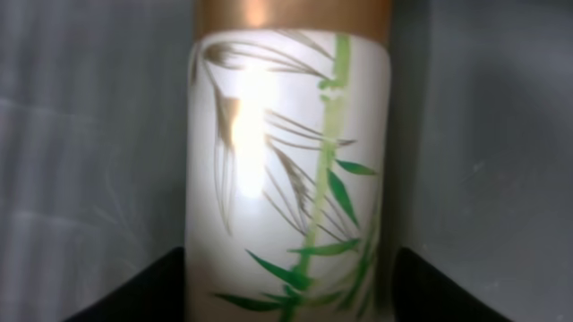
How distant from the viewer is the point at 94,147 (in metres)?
0.103

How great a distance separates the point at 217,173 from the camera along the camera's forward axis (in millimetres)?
74

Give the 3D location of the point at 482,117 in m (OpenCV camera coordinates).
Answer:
(0.069, -0.016, 0.103)

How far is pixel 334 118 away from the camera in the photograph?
0.238ft

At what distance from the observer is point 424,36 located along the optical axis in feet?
0.331

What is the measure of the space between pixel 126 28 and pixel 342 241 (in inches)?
3.97

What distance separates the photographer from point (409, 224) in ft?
0.341

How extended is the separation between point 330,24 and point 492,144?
0.075 m

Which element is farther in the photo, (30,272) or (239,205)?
(30,272)

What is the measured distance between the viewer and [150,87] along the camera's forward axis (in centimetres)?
10.2

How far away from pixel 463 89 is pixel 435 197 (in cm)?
3.9

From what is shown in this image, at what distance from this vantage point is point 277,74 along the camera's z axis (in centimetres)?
7.1

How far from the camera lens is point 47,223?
0.105 meters

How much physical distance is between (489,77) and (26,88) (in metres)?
0.163

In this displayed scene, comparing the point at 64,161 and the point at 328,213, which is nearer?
the point at 328,213

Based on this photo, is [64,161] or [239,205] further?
[64,161]

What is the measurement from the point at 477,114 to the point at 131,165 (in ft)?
0.410

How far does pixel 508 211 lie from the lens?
0.104 m

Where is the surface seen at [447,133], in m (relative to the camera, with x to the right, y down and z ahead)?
(0.057, -0.010, 0.103)

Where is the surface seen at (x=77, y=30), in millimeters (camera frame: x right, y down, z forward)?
(-73, -46, 100)
